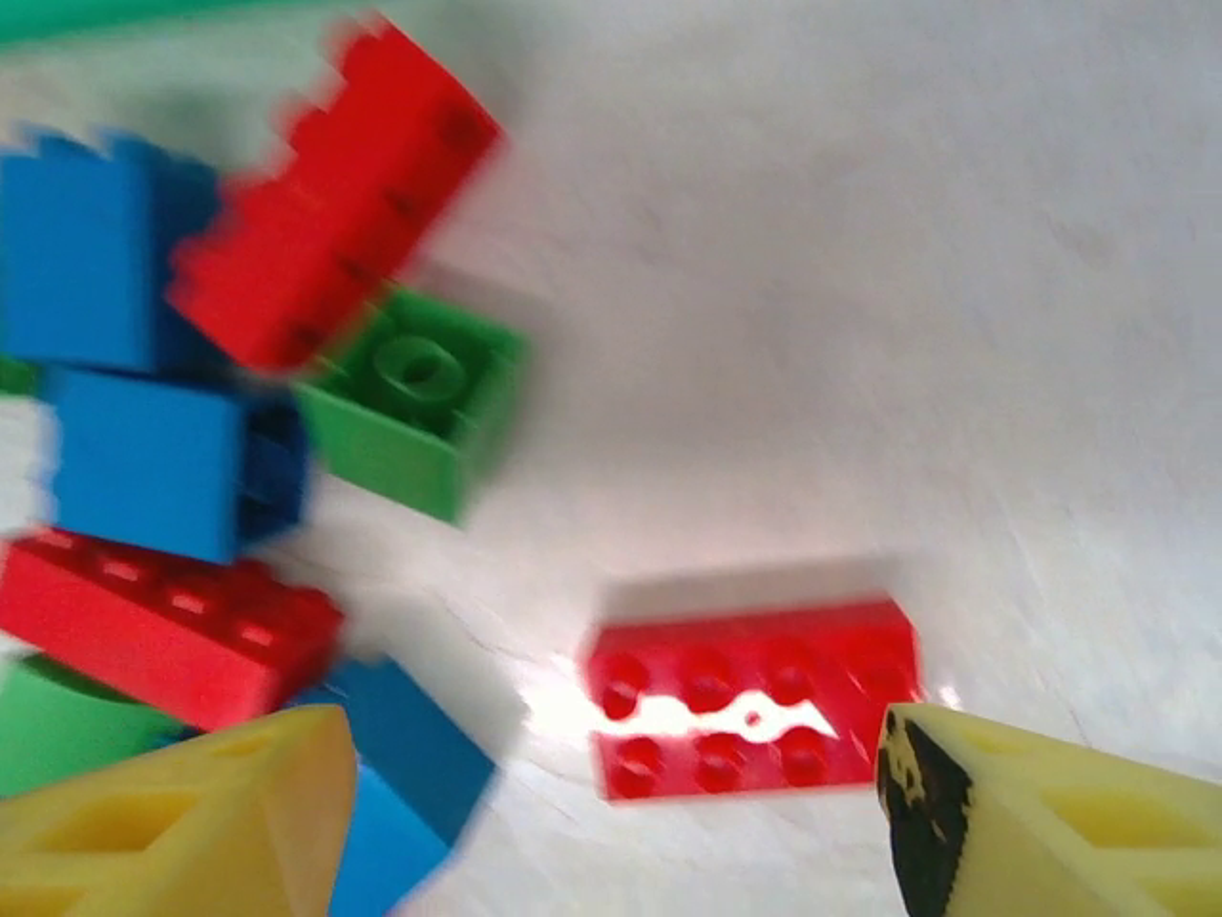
**Question:** True or false: from the camera, it is false that the blue brick seen at (188, 469) is left of the green lego seen at (409, 409)?
[A] false
[B] true
**Answer:** A

**Question:** Suppose a toss meant for the blue brick seen at (188, 469) hit the green lego seen at (409, 409) instead. Did it go wide to the left or right of the target, as seen by the camera?
[A] left
[B] right
**Answer:** B

